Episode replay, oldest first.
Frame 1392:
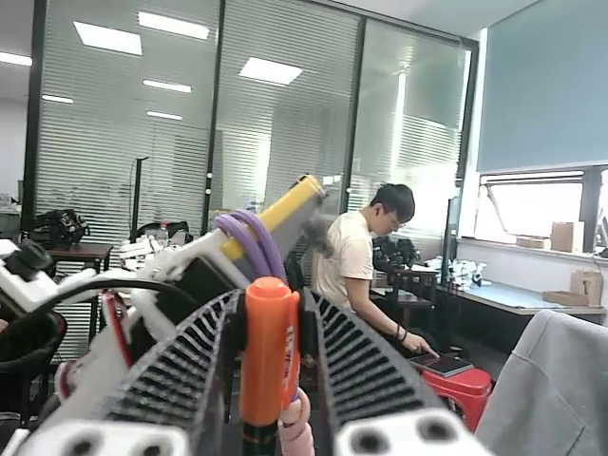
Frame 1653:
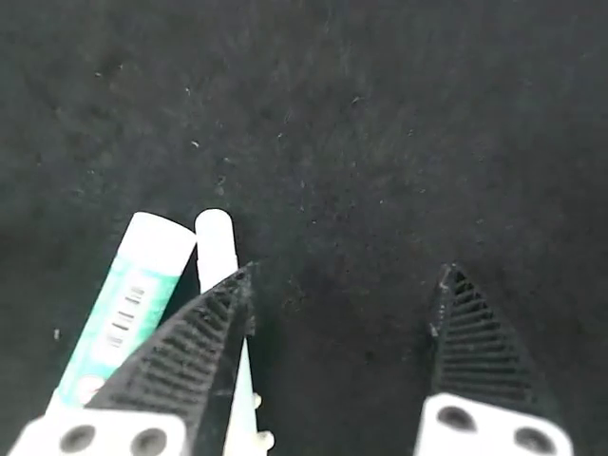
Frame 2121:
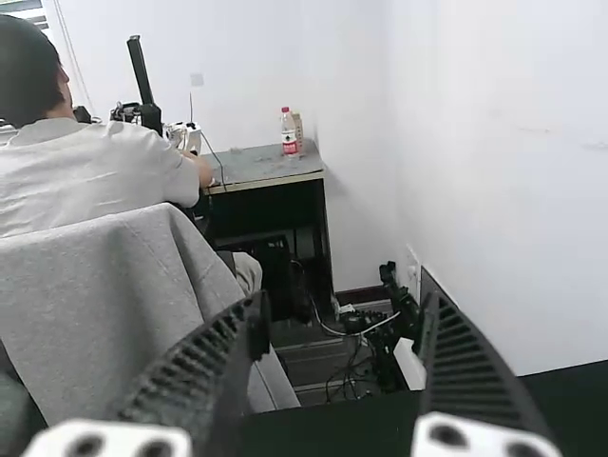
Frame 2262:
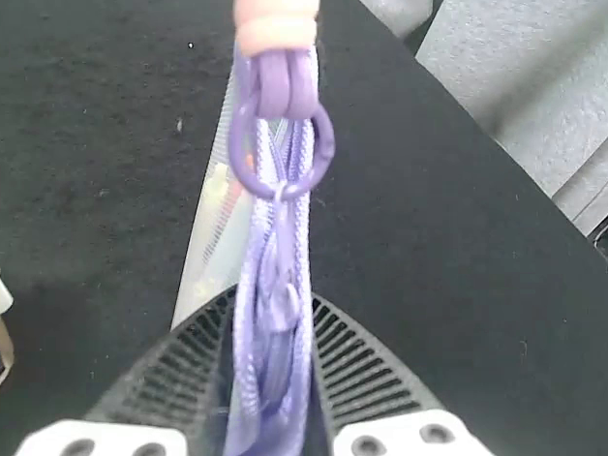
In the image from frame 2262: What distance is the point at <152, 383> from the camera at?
0.09 m
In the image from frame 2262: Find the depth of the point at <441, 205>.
0.40 m
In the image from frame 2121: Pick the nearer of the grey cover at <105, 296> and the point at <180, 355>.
the point at <180, 355>
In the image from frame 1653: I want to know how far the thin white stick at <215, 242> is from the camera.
0.14 m
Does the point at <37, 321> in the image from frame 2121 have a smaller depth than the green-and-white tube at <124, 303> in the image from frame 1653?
no
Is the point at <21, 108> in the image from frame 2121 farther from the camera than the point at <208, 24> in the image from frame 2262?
yes
